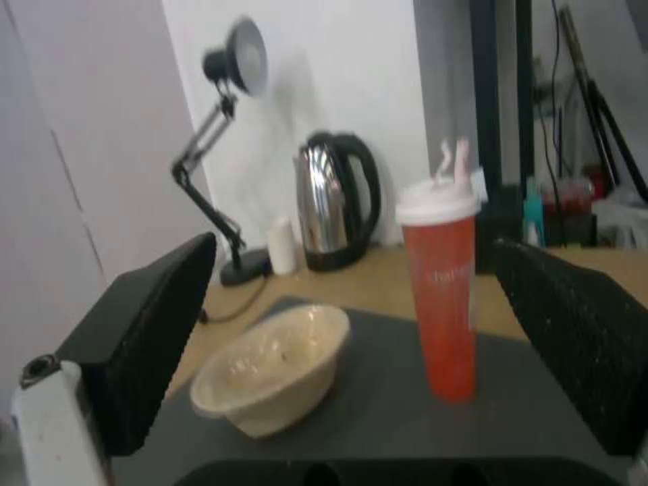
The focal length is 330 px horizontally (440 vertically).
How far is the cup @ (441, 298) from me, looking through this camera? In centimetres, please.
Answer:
35cm or so.
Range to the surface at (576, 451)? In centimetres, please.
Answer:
Estimated at 30cm.
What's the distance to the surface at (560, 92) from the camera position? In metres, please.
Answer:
About 1.52m.
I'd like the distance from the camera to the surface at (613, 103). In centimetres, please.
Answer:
The camera is 215cm from the surface at (613, 103).
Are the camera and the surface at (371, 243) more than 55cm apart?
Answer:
yes
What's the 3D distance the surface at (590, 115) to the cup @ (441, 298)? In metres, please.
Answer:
Roughly 2.37m.
